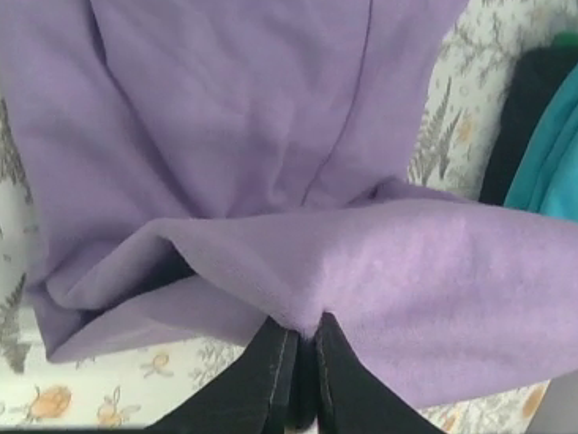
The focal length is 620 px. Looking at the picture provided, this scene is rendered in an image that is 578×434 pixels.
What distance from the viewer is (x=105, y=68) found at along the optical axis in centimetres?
25.3

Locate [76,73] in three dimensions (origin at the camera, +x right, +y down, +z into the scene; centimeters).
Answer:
(-8.2, -5.6, 24.6)

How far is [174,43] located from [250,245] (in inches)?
5.23

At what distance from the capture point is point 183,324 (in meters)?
0.18

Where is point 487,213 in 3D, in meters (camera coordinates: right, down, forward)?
(0.059, -0.001, 0.181)

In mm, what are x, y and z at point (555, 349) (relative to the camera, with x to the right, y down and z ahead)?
(83, 41, 188)

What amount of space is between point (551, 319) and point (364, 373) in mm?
109

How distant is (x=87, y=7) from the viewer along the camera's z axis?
0.24 m

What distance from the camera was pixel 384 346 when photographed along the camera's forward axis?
160mm

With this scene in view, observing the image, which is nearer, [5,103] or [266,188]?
[5,103]

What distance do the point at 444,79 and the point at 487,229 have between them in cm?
23.3

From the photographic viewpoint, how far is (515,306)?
7.02 inches

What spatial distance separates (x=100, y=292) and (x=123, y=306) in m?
0.01

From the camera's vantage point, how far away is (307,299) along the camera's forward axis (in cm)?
13.6

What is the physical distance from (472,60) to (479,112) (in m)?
0.04

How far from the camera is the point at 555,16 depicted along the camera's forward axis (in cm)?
43.9

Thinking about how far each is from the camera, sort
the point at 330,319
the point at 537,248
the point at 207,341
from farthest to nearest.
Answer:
1. the point at 207,341
2. the point at 537,248
3. the point at 330,319

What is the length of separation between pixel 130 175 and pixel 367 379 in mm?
194

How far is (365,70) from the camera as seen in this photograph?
340 millimetres

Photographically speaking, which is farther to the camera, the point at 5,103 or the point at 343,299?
the point at 5,103

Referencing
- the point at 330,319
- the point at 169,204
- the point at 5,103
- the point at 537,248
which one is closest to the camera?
the point at 330,319

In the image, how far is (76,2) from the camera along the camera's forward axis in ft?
0.78

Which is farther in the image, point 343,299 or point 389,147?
point 389,147
